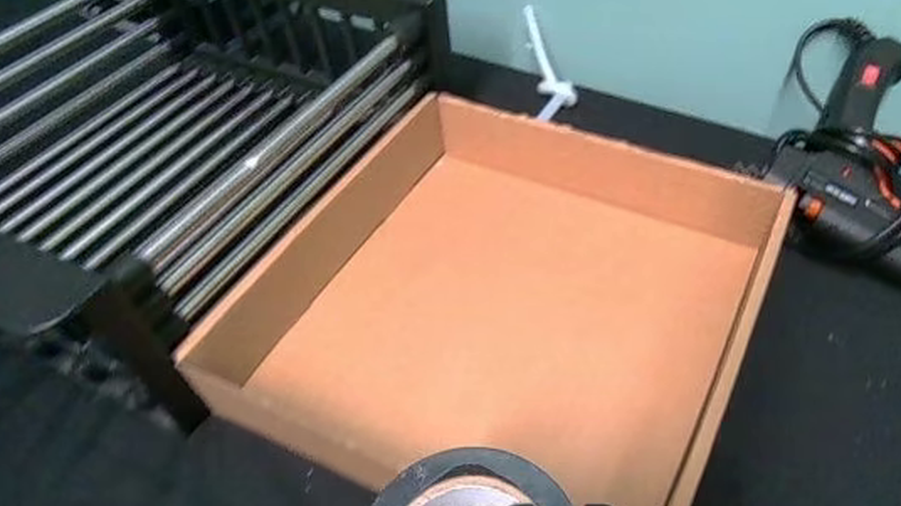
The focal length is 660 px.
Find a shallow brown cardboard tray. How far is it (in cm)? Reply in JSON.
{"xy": [538, 289], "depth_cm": 32.3}
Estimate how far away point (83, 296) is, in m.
0.212
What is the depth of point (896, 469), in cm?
26.2
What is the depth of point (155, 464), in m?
0.269
